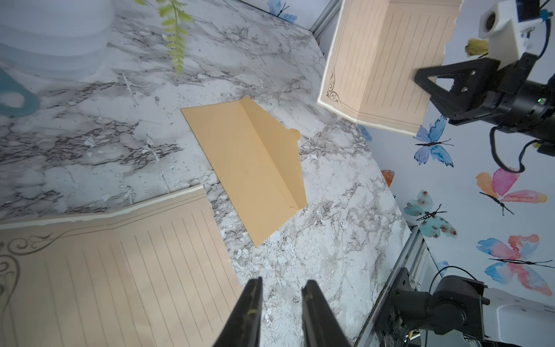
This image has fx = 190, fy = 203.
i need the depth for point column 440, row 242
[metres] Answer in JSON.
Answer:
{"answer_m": 0.626}
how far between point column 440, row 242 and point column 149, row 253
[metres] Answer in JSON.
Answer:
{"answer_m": 0.789}
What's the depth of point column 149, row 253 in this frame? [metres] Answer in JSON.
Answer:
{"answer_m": 0.209}
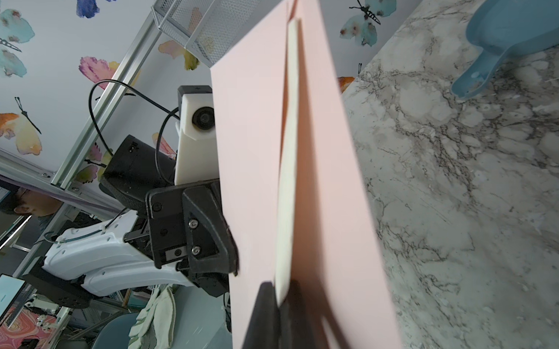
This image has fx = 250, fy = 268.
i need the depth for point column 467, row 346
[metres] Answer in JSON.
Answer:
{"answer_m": 0.228}
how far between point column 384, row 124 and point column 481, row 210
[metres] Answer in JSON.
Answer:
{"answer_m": 0.196}
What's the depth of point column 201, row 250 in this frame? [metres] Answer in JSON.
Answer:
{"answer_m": 0.183}
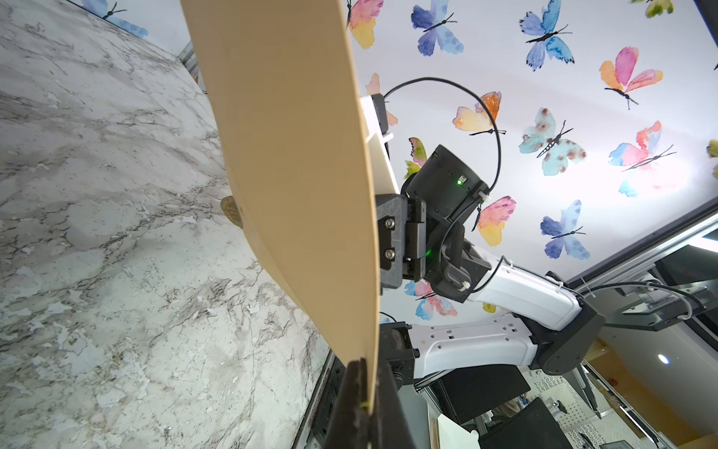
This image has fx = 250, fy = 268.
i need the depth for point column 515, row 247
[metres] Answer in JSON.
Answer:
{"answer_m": 0.643}
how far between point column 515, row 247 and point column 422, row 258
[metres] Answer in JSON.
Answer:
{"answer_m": 0.553}
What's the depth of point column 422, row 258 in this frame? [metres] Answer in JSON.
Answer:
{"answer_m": 0.208}
